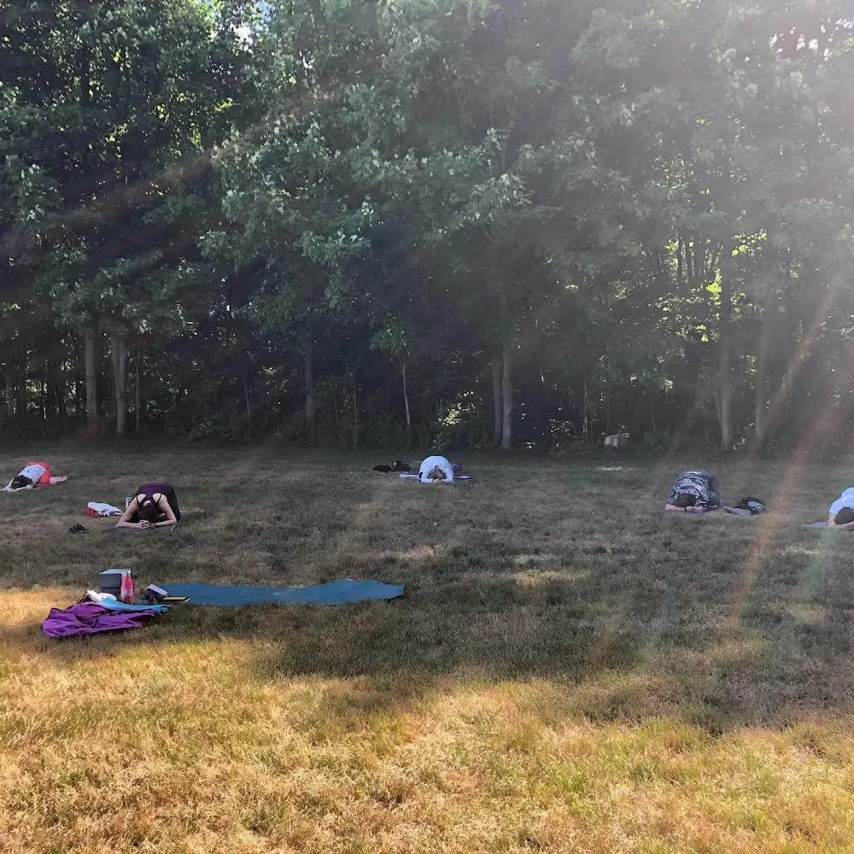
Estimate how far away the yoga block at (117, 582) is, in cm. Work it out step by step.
Edge pixels: (97, 584), (133, 584)
Physical size ≈ 26.3 cm
Size in pixels = 133 - 97 = 36 px
Focal length ≈ 760 px
Depth = focal length × physical size / size in pixels = 760 × 26.3 / 36 = 555.2 cm
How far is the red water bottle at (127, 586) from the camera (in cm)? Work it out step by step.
Edge pixels: (127, 569), (127, 603)
Physical size ≈ 25.3 cm
Size in pixels = 603 - 569 = 34 px
Depth = focal length × physical size / size in pixels = 760 × 25.3 / 34 = 565.5 cm
